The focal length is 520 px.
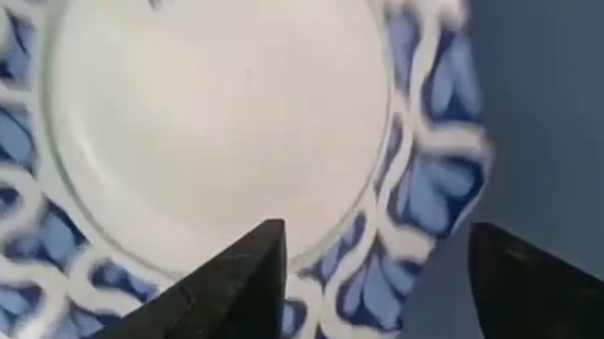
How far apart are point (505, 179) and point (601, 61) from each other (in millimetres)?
42

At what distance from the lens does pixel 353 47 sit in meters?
0.16

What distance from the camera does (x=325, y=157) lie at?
6.55 inches

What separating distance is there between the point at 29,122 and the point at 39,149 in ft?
0.03

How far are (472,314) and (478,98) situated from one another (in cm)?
6.8

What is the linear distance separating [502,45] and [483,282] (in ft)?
0.26

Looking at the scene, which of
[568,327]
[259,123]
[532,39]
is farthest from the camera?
[259,123]

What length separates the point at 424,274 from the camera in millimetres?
165

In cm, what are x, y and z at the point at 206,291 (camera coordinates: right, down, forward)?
(-1.3, 1.7, 7.4)

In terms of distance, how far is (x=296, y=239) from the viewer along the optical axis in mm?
172

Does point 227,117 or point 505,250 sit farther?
point 227,117

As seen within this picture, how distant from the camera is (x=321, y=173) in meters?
0.17

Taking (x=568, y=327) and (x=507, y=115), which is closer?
(x=568, y=327)

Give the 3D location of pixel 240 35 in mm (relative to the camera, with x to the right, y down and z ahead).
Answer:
(-20, -44, 169)

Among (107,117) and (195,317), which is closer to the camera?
(195,317)

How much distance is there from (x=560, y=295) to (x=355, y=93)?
10.1 centimetres

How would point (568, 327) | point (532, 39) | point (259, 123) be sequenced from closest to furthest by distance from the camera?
1. point (568, 327)
2. point (532, 39)
3. point (259, 123)

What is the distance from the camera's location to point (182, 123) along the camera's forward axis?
0.18 meters

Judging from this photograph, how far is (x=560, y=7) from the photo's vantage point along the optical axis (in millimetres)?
136

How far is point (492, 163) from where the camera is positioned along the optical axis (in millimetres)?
151

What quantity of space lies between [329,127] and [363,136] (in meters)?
0.01

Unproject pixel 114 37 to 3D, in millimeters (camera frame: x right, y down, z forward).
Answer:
(-67, -47, 186)

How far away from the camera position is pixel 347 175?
16.4 centimetres
